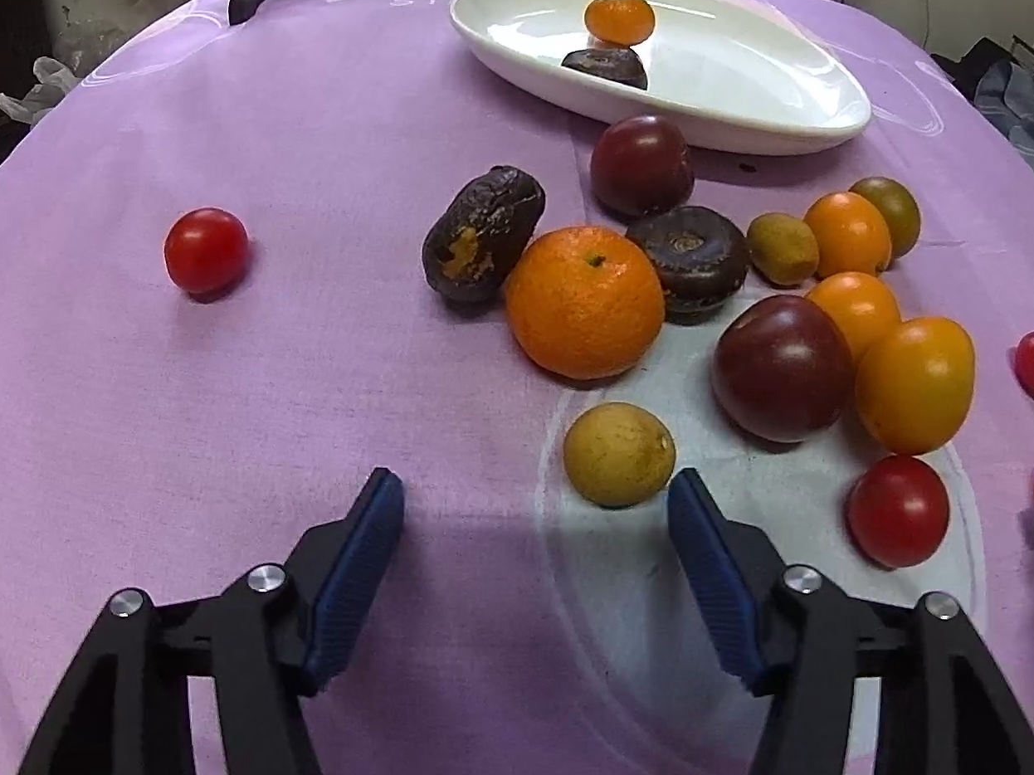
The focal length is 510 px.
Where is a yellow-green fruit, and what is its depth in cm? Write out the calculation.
Position in the image: (617, 448)
Opposite edges: (569, 478), (667, 429)
Size in the image = √((667 - 569)² + (478 - 429)²) = 110 px
True size ≈ 2.6 cm
Distance = focal length · true size / size in the image = 510 · 2.6 / 110 = 12.1 cm
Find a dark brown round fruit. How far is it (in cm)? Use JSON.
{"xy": [783, 372], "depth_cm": 11.8}
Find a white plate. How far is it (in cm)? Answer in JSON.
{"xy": [742, 85], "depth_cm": 26.9}
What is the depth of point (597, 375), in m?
0.136
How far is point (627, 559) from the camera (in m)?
0.117
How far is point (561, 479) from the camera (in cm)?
12.9
